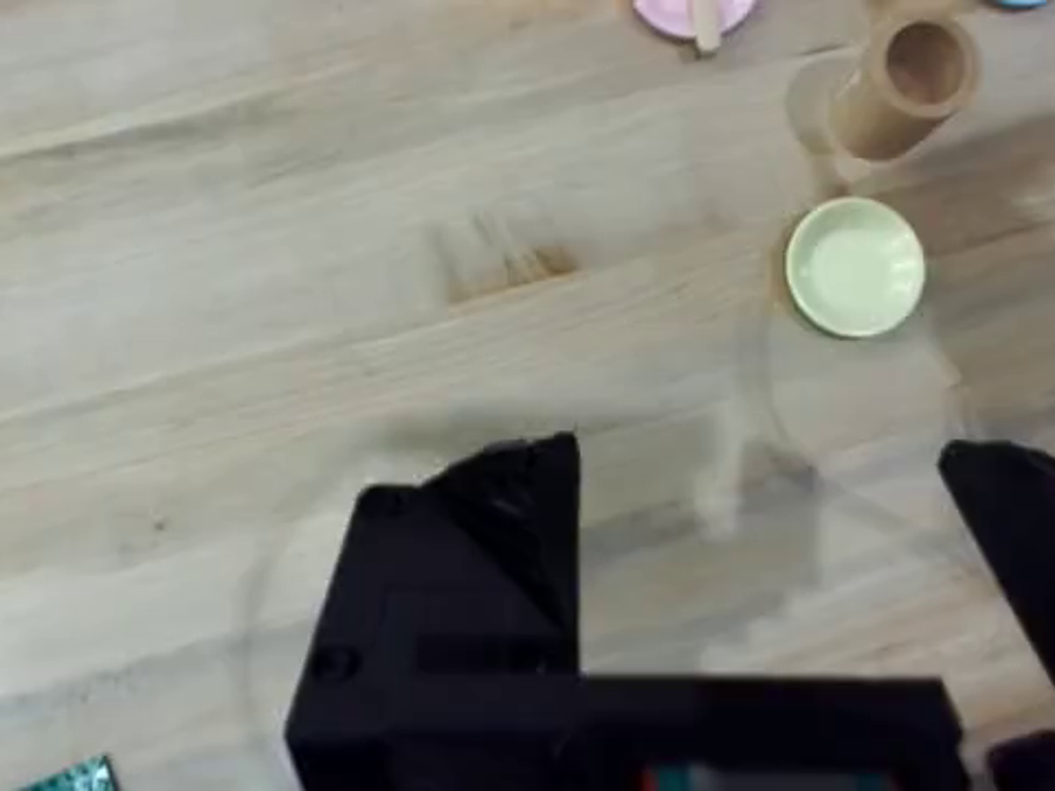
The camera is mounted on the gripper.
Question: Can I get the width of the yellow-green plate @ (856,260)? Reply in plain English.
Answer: For the yellow-green plate @ (856,260), the width is 0.080m.

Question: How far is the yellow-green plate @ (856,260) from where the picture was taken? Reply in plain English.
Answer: The estimated depth of the yellow-green plate @ (856,260) from the camera is 0.456m.

